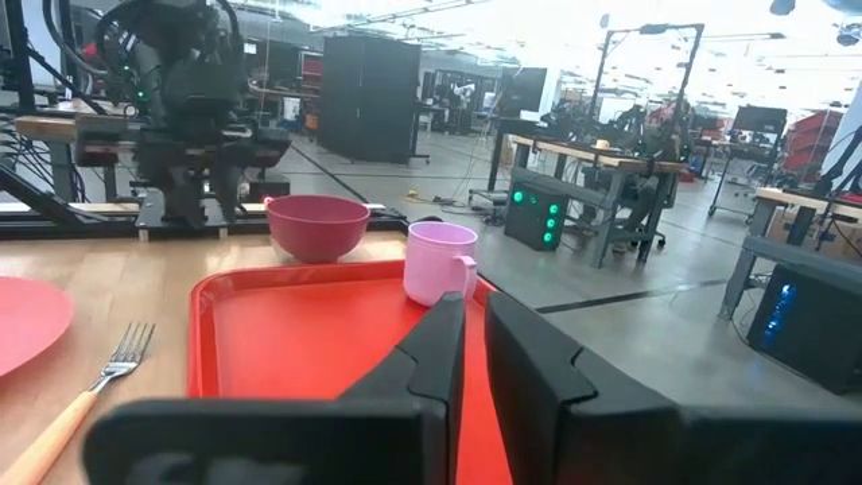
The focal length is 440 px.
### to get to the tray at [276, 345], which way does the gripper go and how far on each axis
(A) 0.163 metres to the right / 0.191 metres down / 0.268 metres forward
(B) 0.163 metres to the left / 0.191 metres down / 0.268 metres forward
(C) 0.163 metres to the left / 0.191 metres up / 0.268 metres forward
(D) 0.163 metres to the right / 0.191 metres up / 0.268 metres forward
B

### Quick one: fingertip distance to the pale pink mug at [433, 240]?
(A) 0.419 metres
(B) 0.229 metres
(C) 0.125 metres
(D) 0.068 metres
A

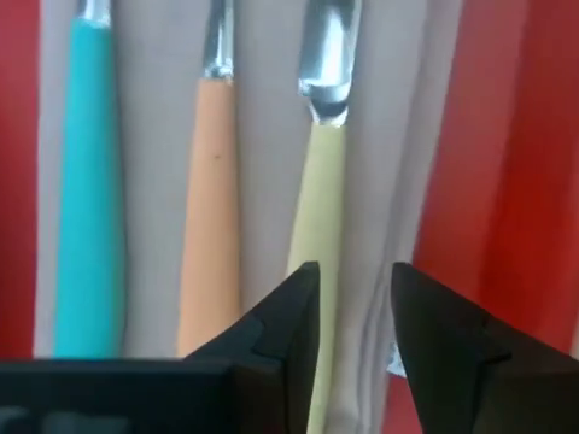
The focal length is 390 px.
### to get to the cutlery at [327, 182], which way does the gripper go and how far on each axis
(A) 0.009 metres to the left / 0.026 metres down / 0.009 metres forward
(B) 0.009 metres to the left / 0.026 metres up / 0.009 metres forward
B

